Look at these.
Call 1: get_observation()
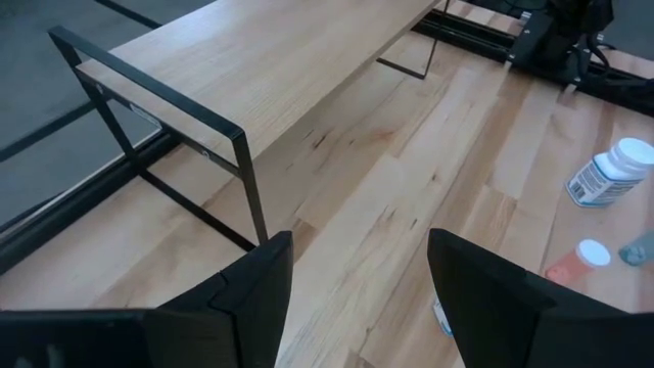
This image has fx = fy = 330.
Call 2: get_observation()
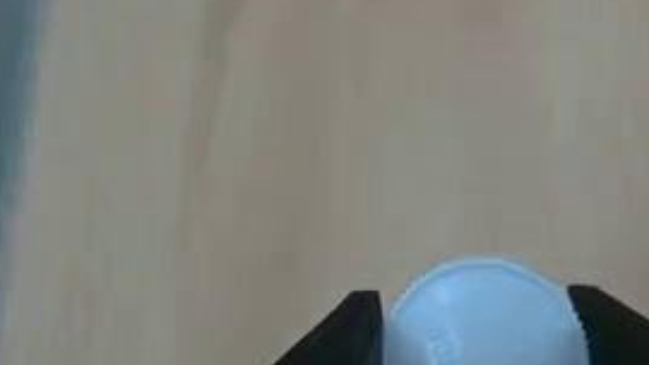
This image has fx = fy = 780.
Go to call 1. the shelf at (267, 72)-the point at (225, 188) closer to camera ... shelf at (267, 72)
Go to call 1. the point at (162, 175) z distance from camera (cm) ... 40.6
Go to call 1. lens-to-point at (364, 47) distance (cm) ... 33.0
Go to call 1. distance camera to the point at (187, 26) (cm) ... 33.4
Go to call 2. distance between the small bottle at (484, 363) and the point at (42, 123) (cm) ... 15.3
